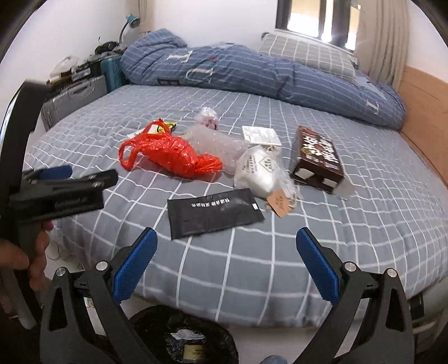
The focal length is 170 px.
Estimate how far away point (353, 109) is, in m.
0.684
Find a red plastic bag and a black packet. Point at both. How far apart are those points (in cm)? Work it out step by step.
Red plastic bag: at (173, 153), depth ≈ 25.6 cm
Black packet: at (220, 211), depth ≈ 21.8 cm
Offset across the image ≈ 11.1 cm
Depth offset = 25.6 − 21.8 = 3.8 cm
Total distance = √(offset across the image² + depth offset²) = √(11.1² + 3.8²) = 11.7 cm
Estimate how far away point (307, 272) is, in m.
0.165
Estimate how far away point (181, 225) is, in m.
0.200
